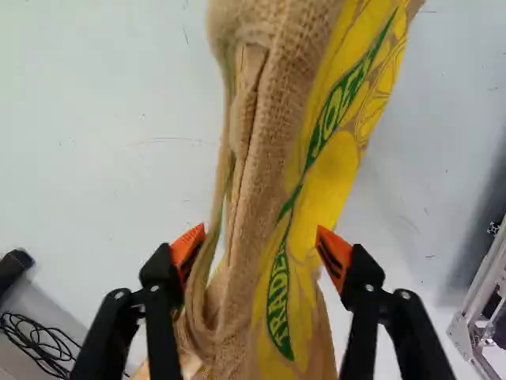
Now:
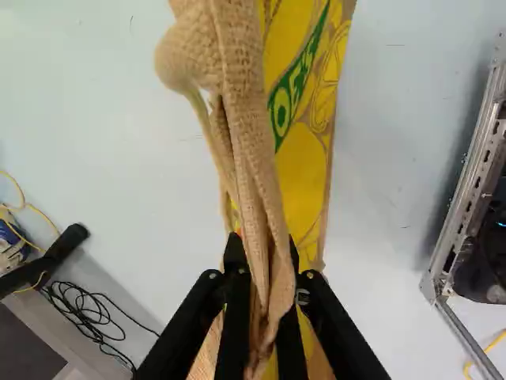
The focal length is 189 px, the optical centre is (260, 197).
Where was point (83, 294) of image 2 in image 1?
[38, 329]
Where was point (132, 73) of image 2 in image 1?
[63, 53]
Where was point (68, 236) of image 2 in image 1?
[9, 263]
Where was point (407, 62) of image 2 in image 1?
[442, 37]
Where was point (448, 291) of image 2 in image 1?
[486, 342]
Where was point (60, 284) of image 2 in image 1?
[11, 316]
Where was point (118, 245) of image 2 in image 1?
[66, 276]
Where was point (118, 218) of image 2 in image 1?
[63, 243]
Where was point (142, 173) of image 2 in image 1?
[86, 188]
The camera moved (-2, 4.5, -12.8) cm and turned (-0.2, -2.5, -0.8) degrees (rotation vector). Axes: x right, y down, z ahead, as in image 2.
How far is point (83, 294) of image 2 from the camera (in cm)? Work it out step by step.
In image 1: (38, 329)
Lens distortion: too large to triangulate
Estimated depth ≈ 83.9 cm
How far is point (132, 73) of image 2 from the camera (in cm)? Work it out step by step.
In image 1: (63, 53)
Lens distortion: too large to triangulate
Estimated depth ≈ 48.0 cm
